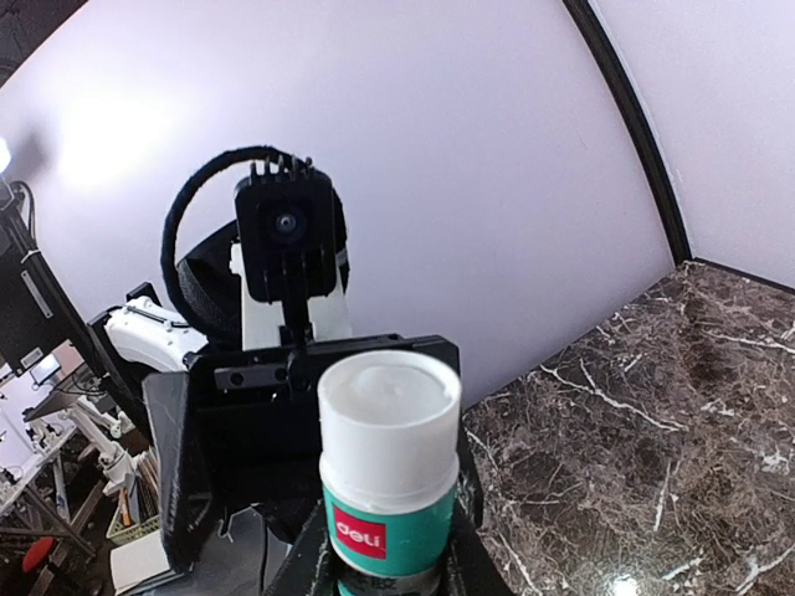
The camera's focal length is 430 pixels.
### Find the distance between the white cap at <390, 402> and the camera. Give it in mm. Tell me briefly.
The white cap at <390, 402> has a depth from the camera of 61 millimetres.

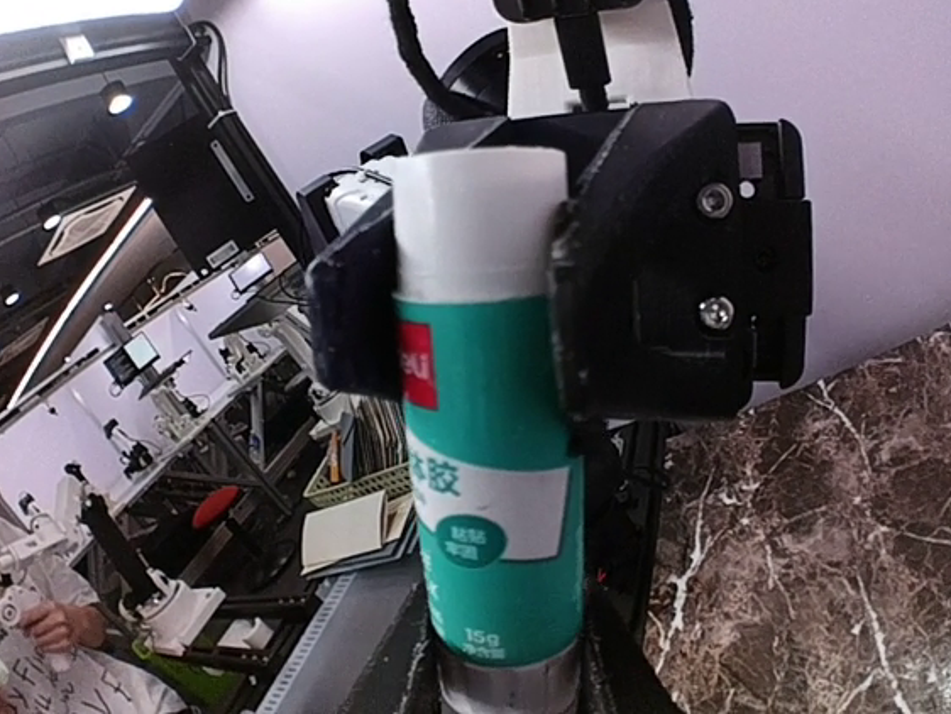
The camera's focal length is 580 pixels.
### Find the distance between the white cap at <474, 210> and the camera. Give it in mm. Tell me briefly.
The white cap at <474, 210> has a depth from the camera of 61 millimetres.

